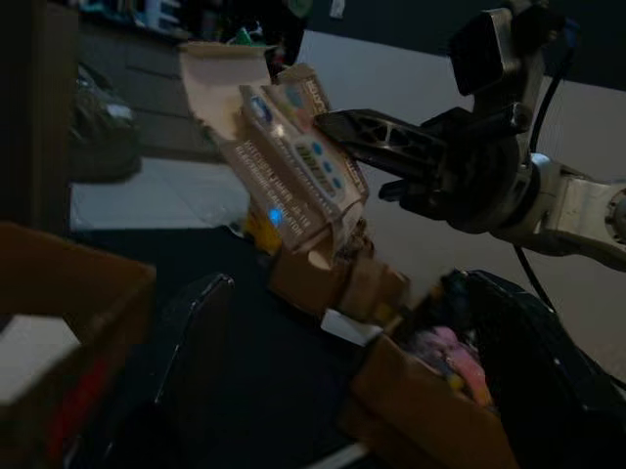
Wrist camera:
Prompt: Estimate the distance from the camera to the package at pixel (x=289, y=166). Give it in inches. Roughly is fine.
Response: 8 inches

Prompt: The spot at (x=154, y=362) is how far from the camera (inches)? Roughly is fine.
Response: 3 inches

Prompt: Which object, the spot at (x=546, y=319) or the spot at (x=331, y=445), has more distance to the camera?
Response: The spot at (x=331, y=445)

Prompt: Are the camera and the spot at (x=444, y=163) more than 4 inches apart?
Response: Yes

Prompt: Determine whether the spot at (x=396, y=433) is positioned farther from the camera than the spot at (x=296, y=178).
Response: Yes

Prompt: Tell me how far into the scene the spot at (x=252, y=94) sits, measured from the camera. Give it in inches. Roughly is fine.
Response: 8 inches

